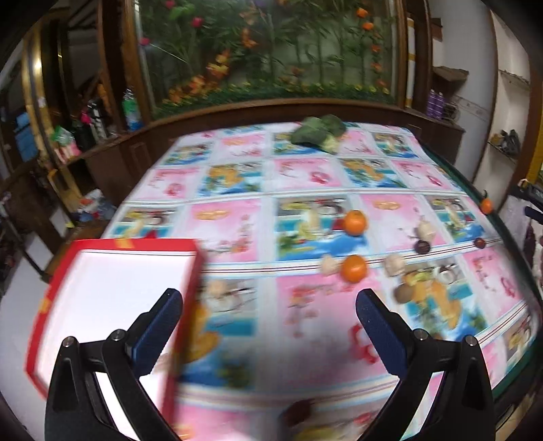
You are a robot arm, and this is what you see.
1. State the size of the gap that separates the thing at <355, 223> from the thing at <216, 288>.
16.2 centimeters
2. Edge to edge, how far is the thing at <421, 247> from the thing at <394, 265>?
4.8 centimeters
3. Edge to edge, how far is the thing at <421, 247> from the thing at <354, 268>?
9.6 centimeters
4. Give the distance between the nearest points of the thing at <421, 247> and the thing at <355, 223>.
7.5 centimeters
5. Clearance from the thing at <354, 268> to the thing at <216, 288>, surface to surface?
12.5 centimeters
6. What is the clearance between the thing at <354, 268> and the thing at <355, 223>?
4.9 centimeters
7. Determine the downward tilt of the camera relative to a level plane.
42 deg
